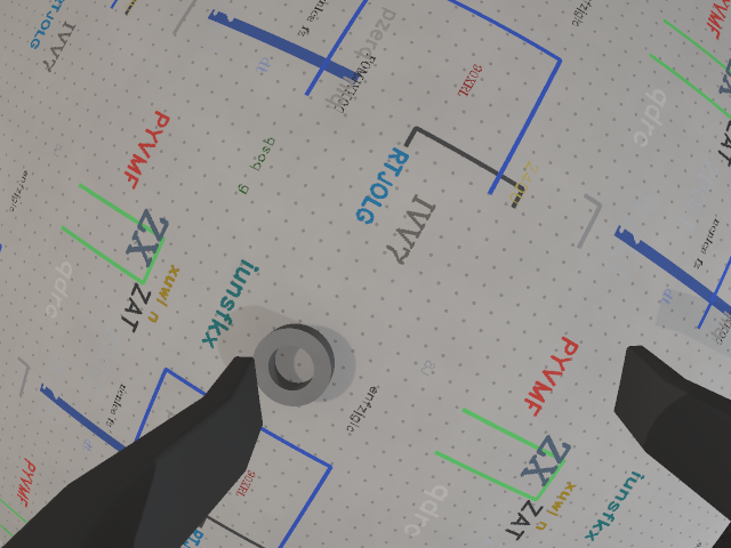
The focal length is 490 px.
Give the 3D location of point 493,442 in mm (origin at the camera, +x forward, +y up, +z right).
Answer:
(340, -124, 94)

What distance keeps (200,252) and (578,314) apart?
0.277 metres

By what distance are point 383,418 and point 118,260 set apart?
0.235 meters

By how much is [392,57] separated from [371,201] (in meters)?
0.105

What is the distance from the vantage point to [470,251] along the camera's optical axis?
0.332 meters

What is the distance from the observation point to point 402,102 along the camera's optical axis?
328mm

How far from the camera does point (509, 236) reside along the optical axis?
1.080 feet

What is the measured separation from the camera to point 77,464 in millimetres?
368

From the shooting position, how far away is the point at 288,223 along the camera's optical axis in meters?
0.339

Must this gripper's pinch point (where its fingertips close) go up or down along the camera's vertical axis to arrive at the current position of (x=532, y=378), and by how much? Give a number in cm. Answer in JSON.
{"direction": "down", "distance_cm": 4.6}

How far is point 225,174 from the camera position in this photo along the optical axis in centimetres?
34.0

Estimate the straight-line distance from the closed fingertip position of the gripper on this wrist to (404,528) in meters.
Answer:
0.286

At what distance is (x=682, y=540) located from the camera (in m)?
0.334

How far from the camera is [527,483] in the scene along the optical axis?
0.340 metres

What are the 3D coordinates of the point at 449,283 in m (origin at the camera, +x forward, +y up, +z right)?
(0.334, -0.007, 0.058)

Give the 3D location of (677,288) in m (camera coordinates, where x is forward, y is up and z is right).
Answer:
(0.322, -0.011, 0.237)

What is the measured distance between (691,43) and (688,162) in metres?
0.103

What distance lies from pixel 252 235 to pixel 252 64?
127mm

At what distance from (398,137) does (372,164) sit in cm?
2.6

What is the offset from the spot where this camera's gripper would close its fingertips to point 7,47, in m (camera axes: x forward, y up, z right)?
(0.228, 0.244, -0.363)

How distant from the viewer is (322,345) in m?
0.324
